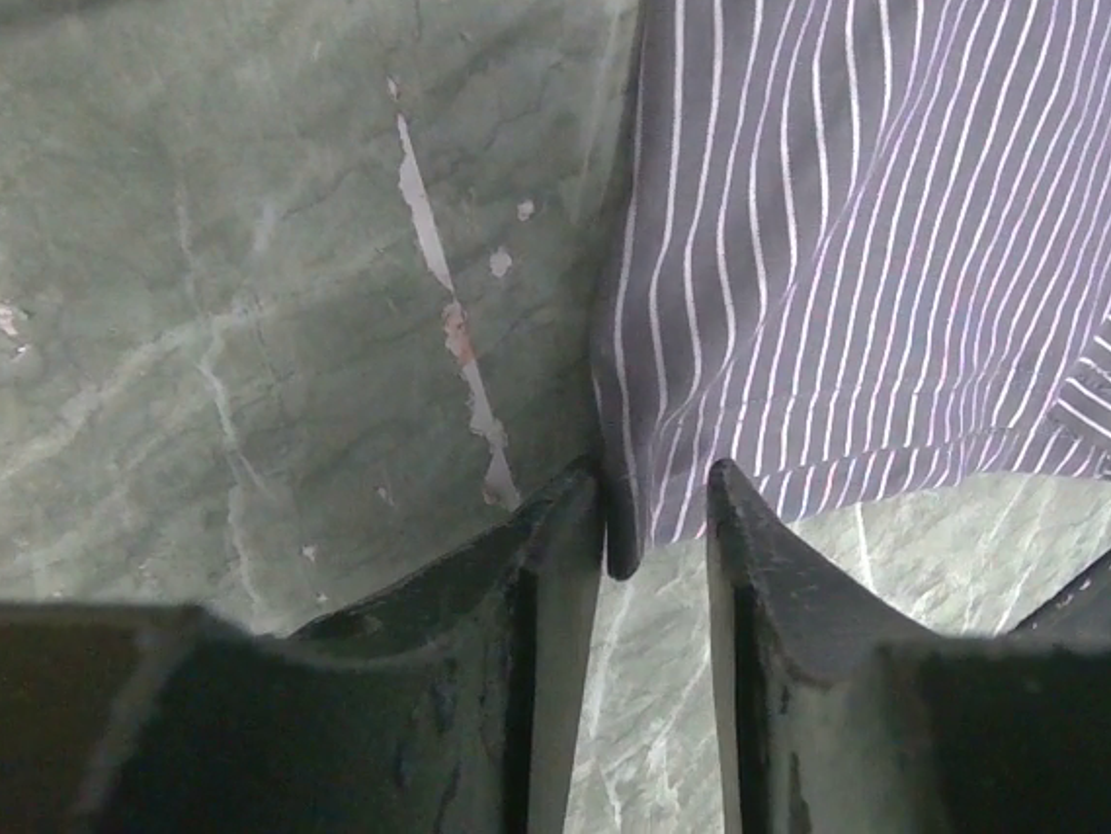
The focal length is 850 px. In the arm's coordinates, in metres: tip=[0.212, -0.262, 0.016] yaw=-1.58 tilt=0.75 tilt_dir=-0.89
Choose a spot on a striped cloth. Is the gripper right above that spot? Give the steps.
Striped cloth: pixel (1022, 120)
Spot straight below the gripper: (642, 464)
Gap right in the image ~ 0.093 m
Gap up in the image ~ 0.053 m
Image right, in the arm's axes = (cos(yaw), sin(yaw)) = (cos(-1.58), sin(-1.58)) = (-0.009, -1.000)
Image up, in the arm's axes = (-sin(yaw), cos(yaw)) = (1.000, -0.009)
Move = gap right * image right + gap up * image up = 0.093 * (-0.009, -1.000) + 0.053 * (1.000, -0.009) = (0.052, -0.093) m
New position = tip + move = (0.212, -0.262) + (0.052, -0.093) = (0.264, -0.355) m
Distance to move = sqrt(0.052**2 + (-0.093)**2) = 0.107 m
Lined up (within 0.02 m)? 0.107 >= 0.02, so no
